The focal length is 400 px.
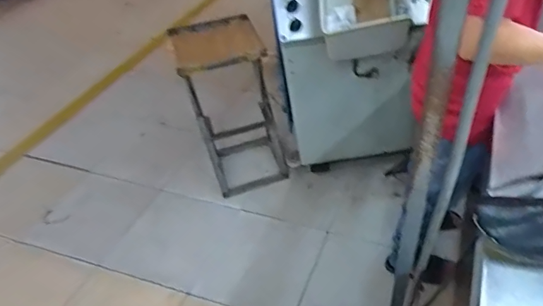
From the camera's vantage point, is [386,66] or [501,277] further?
[386,66]

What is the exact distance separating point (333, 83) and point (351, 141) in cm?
32.0

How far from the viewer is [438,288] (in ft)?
4.248

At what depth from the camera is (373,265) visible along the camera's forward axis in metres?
1.526

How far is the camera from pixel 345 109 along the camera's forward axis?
1.591m

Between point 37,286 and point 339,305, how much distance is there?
109.4 cm

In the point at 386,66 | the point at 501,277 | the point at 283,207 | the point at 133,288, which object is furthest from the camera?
the point at 283,207

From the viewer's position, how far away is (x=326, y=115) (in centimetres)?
162.5

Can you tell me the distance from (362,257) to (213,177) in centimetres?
77.1

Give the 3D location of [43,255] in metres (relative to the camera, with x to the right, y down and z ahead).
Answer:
(-0.831, 0.388, 1.674)

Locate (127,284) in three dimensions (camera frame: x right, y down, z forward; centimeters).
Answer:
(-51.1, 48.9, 157.5)

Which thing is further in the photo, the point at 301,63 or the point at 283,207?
the point at 283,207

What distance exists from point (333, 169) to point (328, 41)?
0.780 m

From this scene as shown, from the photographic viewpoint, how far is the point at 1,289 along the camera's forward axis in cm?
160.9

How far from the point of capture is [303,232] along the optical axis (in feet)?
5.383

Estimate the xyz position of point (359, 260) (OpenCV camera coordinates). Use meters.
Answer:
(0.362, 0.433, 1.546)

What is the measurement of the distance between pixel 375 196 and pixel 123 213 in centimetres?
109.4

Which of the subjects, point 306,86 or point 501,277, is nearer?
point 501,277

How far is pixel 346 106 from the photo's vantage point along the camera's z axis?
1.584 meters

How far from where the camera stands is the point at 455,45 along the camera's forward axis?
0.397 meters

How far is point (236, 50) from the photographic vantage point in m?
1.585

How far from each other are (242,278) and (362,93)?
861 millimetres

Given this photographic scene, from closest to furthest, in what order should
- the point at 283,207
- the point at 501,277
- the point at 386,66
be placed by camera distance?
the point at 501,277, the point at 386,66, the point at 283,207
